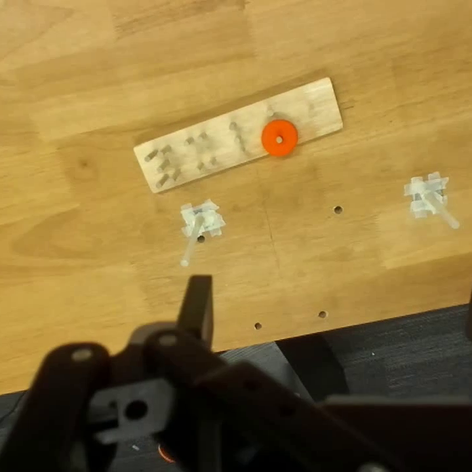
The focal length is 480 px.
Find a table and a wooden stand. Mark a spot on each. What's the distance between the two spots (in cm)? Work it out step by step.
Table: at (26, 217), depth ≈ 54.5 cm
Wooden stand: at (223, 141), depth ≈ 50.4 cm
Offset in the image plane ≈ 23.8 cm
Depth offset = 54.5 - 50.4 = 4.1 cm
Total distance = √(offset in the image plane² + depth offset²) = √(23.8² + 4.1²) = 24.2 cm
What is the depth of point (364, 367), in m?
1.493
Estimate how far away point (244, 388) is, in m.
0.090
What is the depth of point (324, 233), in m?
0.553
